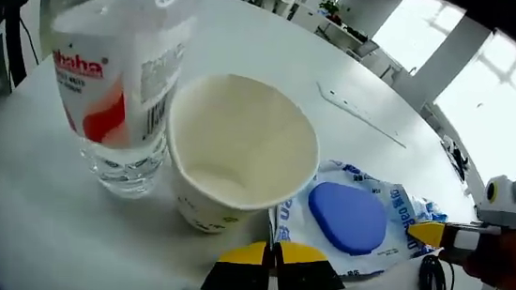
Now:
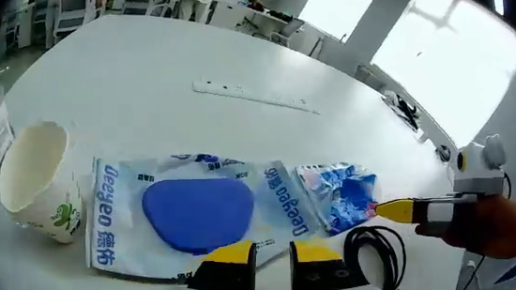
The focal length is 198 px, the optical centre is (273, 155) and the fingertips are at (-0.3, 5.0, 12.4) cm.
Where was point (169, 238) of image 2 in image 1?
[336, 238]
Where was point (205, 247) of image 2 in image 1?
[359, 249]
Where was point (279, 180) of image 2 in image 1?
[401, 201]
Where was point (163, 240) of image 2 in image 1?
[327, 238]
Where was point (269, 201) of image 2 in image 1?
[395, 217]
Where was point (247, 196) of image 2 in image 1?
[381, 210]
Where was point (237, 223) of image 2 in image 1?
[376, 233]
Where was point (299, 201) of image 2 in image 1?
[415, 221]
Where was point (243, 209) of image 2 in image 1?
[379, 221]
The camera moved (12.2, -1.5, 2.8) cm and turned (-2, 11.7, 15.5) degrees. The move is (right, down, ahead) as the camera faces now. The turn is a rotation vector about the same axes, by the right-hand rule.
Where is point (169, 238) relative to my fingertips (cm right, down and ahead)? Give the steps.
Same point in image 1: (336, 238)
Lens distortion: too large to triangulate
Depth by eye ≈ 13.4 cm
Right of the camera ≈ -8.4 cm
Down from the camera ≈ 6.8 cm
Offset = (right, down, depth) − fingertips = (-8.4, 6.8, 13.4) − (-0.3, 5.0, 12.4) = (-8.1, 1.8, 1.0) cm
If I closed now, would that point be between the fingertips? no
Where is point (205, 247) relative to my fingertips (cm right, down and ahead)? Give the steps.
Same point in image 1: (359, 249)
Lens distortion: too large to triangulate
Depth by eye ≈ 14.4 cm
Right of the camera ≈ -5.6 cm
Down from the camera ≈ 7.6 cm
Offset = (right, down, depth) − fingertips = (-5.6, 7.6, 14.4) − (-0.3, 5.0, 12.4) = (-5.3, 2.6, 2.0) cm
If I closed now, would that point be between the fingertips? no
